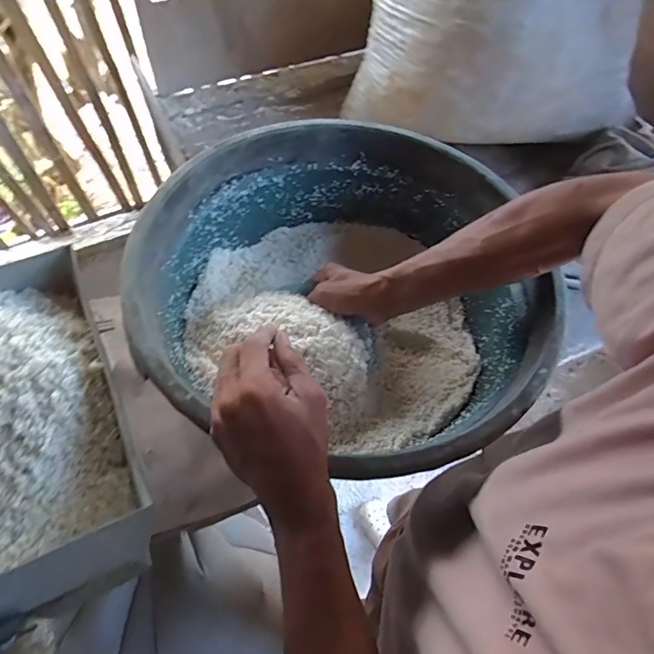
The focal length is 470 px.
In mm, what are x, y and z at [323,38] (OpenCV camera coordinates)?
(-6, -566, 915)

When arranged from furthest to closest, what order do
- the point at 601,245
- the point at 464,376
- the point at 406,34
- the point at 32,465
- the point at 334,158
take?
the point at 406,34 > the point at 334,158 > the point at 464,376 > the point at 601,245 > the point at 32,465

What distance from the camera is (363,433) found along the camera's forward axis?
48.8cm

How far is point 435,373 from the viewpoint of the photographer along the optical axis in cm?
55.6

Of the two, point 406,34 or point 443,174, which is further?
point 406,34

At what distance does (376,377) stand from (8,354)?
363 mm

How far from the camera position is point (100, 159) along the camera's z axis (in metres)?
1.038

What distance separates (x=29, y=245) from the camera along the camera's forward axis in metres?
1.148

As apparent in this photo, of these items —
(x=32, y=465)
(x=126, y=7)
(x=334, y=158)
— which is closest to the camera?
(x=32, y=465)

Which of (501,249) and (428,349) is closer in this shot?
(501,249)

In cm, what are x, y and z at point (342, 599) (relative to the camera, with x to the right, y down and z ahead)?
(1.0, 18.7, 32.2)

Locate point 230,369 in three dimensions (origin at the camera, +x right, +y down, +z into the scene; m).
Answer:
(-0.070, 0.031, 0.339)

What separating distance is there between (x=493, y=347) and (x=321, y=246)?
0.272 m

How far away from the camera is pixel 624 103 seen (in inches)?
29.89

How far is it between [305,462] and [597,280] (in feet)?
0.858

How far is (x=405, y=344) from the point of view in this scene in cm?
59.9

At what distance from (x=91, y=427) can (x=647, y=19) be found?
928mm

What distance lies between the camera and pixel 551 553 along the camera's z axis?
247mm

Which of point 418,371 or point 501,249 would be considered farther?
point 418,371

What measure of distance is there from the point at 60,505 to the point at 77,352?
10.7 centimetres

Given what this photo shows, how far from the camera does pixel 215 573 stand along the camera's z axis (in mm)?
739

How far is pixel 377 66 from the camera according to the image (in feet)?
2.489

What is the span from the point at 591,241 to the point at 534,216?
0.189 ft
